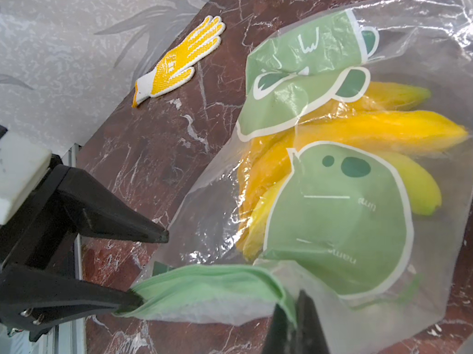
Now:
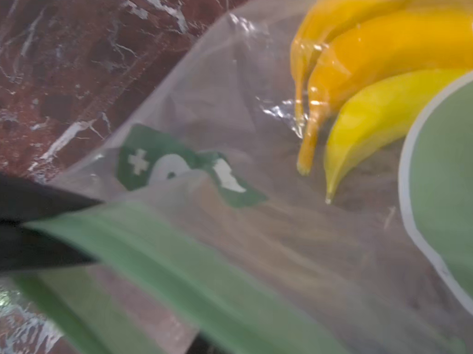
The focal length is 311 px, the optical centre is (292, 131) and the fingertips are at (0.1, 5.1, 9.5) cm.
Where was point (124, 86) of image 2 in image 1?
[176, 193]
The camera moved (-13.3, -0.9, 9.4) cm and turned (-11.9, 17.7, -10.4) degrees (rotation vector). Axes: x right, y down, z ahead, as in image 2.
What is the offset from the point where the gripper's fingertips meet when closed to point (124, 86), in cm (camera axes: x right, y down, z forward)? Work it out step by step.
Match in image 1: (176, 193)
Lens distortion: small
Corrected for the turn = (176, 193) rotated by (11.9, -17.7, 10.4) degrees = (45, 97)
Parallax in x = 45 − 124 = -79 px
Pixels from centre = 45 − 292 = -247 px
Depth = (focal length × move right − pixels from centre × move ahead) / parallax = (311 × (-13.3) − (-247) × 9.4) / (-79) = (-4136.3 − (-2321.8)) / (-79) = -1814.5 / (-79) = 23.0 cm
Right of the camera ≈ -12.4 cm
Down from the camera ≈ -3.1 cm
Offset = (right, down, depth) − fingertips = (-12.4, -3.1, 23.0) − (0.1, 5.1, 9.5) = (-12.5, -8.2, 13.5) cm
Between the fingers? no
